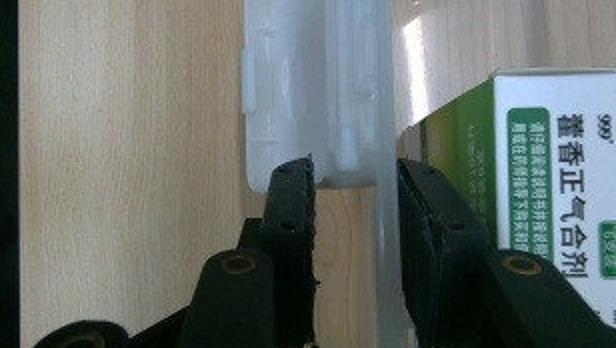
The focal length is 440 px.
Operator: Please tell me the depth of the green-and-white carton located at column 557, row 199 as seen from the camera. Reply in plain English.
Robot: I'd say 88 mm.
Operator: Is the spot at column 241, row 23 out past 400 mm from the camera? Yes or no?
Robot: no
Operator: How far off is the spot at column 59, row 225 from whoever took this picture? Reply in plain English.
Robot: Maybe 185 mm.
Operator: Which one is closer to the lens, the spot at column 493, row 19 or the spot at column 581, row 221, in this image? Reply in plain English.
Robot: The spot at column 581, row 221 is the nearer one.
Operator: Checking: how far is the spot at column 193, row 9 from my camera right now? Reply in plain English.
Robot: I'd estimate 188 mm.
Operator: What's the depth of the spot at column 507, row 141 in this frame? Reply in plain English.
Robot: 90 mm, roughly.
